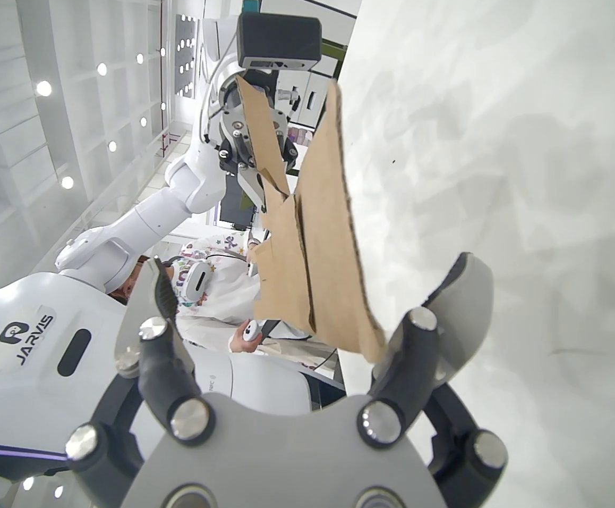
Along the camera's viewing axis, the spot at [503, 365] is 17.4 centimeters out.
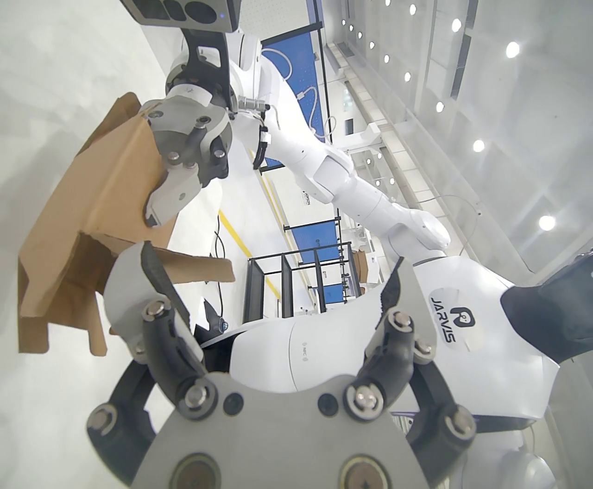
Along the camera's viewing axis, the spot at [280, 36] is 213.0 centimeters out.
